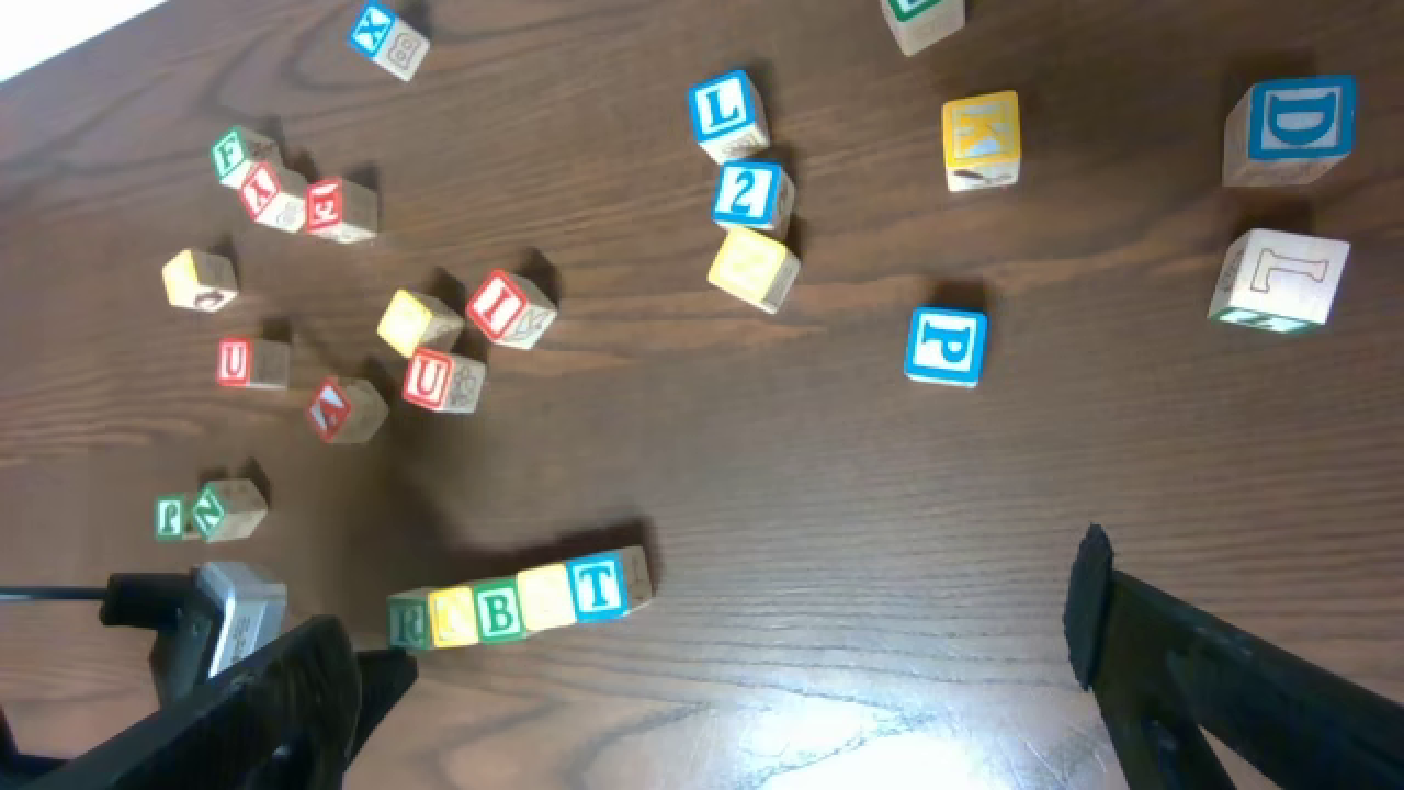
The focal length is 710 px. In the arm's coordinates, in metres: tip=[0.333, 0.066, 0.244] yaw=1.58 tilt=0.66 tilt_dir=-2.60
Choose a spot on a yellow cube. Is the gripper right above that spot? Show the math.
Yellow cube: at (753, 273)
Spot straight below the gripper: (896, 532)
Offset right in the image ~ -0.058 m
Offset up in the image ~ 0.120 m
Image right, in the arm's axes = (cos(yaw), sin(yaw)) = (cos(1.58), sin(1.58)) = (-0.009, 1.000)
Image up, in the arm's axes = (-sin(yaw), cos(yaw)) = (-1.000, -0.009)
Move = offset right * image right + offset up * image up = -0.058 * (-0.009, 1.000) + 0.120 * (-1.000, -0.009) = (-0.119, -0.059) m
Goal = tip + move = (0.333, 0.066) + (-0.119, -0.059) = (0.214, 0.007) m
Length of the move = sqrt((-0.119)**2 + (-0.059)**2) = 0.133 m
Lined up (within 0.02 m)? 0.133 >= 0.02, so no
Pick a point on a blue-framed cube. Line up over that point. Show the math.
Blue-framed cube: at (948, 336)
Spot straight below the gripper: (896, 532)
Offset right in the image ~ 0.027 m
Offset up in the image ~ 0.084 m
Image right, in the arm's axes = (cos(yaw), sin(yaw)) = (cos(1.58), sin(1.58)) = (-0.009, 1.000)
Image up, in the arm's axes = (-sin(yaw), cos(yaw)) = (-1.000, -0.009)
Move = offset right * image right + offset up * image up = 0.027 * (-0.009, 1.000) + 0.084 * (-1.000, -0.009) = (-0.084, 0.026) m
Goal = tip + move = (0.333, 0.066) + (-0.084, 0.026) = (0.249, 0.092) m
Length of the move = sqrt((-0.084)**2 + 0.026**2) = 0.088 m
Already lined up (within 0.02 m)? 0.088 >= 0.02, so no
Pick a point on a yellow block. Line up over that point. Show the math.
Yellow block: at (542, 582)
Spot straight below the gripper: (896, 532)
Offset right in the image ~ -0.171 m
Offset up in the image ~ -0.028 m
Image right, in the arm's axes = (cos(yaw), sin(yaw)) = (cos(1.58), sin(1.58)) = (-0.009, 1.000)
Image up, in the arm's axes = (-sin(yaw), cos(yaw)) = (-1.000, -0.009)
Move = offset right * image right + offset up * image up = -0.171 * (-0.009, 1.000) + (-0.028) * (-1.000, -0.009) = (0.030, -0.171) m
Goal = tip + move = (0.333, 0.066) + (0.030, -0.171) = (0.363, -0.105) m
Length of the move = sqrt(0.030**2 + (-0.171)**2) = 0.174 m
Already lined up (within 0.02 m)? 0.174 >= 0.02, so no
